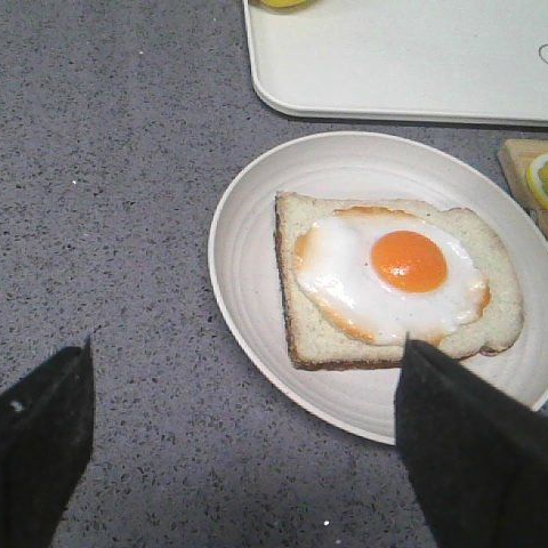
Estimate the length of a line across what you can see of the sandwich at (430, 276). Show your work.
Physical size ≈ 13.5 cm
Edge pixels: (280, 281), (516, 274)
Size in the image = √((516 - 280)² + (281 - 274)²) = 236 px
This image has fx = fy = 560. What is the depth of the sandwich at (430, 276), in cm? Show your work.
Distance = focal length · physical size / size in the image = 560 · 13.5 / 236 = 32.0 cm
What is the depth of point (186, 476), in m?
0.254
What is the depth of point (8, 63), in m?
0.395
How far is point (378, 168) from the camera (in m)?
0.364
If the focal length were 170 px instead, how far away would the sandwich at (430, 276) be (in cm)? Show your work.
Distance = focal length · physical size / size in the image = 170 · 13.5 / 236 = 9.7 cm
